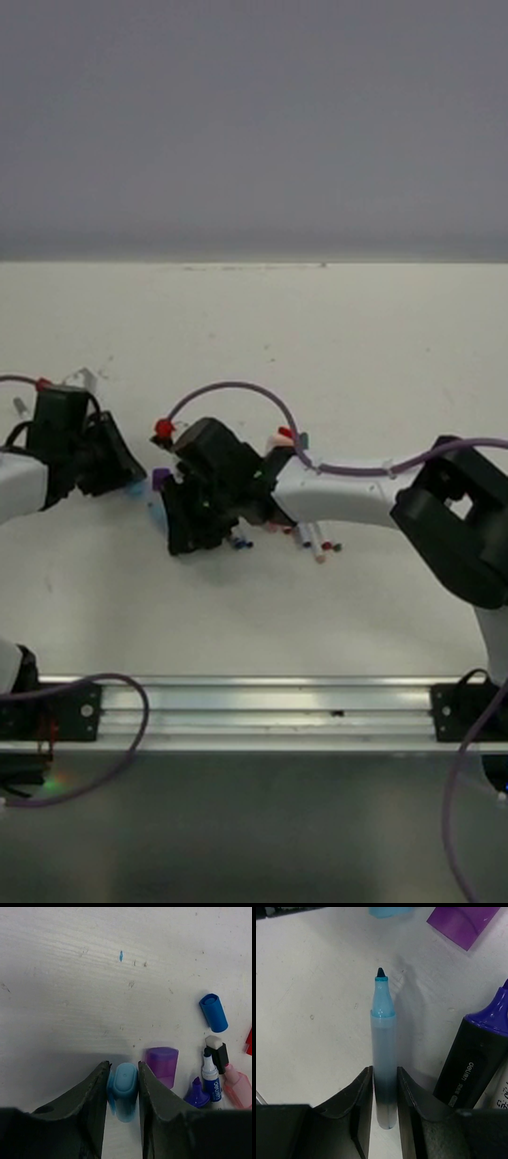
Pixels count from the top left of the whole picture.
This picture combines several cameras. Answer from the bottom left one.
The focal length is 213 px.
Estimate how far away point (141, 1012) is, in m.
0.154
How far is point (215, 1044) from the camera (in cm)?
18.7
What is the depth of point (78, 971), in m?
0.125
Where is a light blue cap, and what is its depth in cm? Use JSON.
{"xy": [122, 1085], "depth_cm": 11.7}
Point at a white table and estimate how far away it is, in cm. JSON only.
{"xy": [69, 979], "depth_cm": 12.5}
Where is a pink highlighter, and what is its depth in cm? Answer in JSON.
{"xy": [238, 1085], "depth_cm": 21.8}
